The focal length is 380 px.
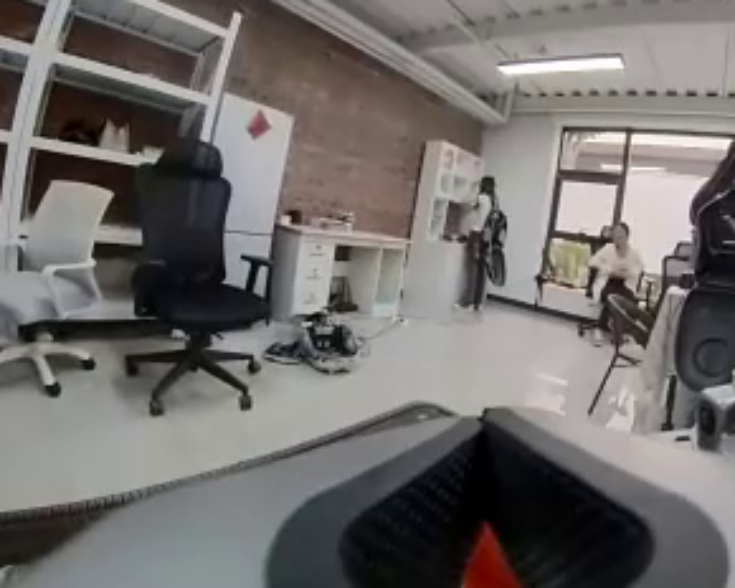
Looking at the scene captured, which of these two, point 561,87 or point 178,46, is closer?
point 178,46

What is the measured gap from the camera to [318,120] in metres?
2.938

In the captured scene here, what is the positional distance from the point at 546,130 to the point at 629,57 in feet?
4.721

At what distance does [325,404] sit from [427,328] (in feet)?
4.976

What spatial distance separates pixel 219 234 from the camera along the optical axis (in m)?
1.892

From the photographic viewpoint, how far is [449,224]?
161.94 inches

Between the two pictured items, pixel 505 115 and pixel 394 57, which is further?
pixel 505 115

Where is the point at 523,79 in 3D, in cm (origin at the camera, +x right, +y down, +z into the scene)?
(163.4, -233.5, 347.0)

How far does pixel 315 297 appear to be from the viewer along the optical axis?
2.769 metres

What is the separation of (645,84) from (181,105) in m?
4.076

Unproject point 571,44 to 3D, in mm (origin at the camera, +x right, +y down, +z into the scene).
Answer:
(1687, -2145, 2498)

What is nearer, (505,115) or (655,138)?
(655,138)

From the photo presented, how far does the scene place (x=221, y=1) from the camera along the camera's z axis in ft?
7.083

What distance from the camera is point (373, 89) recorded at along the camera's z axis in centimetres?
319.1

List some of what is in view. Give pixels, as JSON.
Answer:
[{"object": "apple", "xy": [492, 581]}]

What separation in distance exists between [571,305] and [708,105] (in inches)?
103.30

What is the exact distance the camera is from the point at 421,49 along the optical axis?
3040 mm

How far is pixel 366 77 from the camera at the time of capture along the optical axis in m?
3.107
